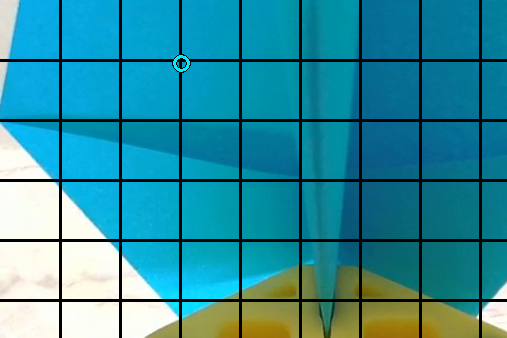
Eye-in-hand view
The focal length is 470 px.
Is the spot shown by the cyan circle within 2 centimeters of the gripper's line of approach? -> No.
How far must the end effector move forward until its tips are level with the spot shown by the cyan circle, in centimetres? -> Approximately 1.8 centimeters.
